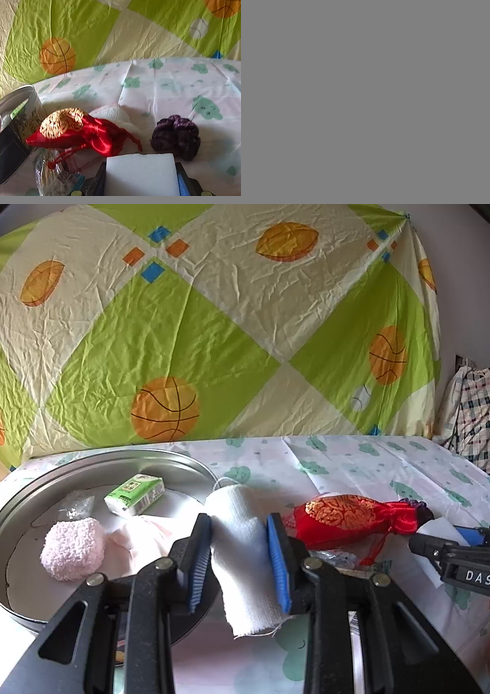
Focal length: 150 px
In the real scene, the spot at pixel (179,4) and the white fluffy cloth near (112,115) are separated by 37.0 centimetres, point to point.
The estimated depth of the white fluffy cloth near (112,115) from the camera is 19.0 centimetres.
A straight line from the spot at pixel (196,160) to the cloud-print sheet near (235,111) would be 12.0 centimetres long.
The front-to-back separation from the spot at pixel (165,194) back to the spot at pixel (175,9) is 27.3 centimetres.
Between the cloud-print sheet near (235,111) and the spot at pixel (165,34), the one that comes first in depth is the cloud-print sheet near (235,111).
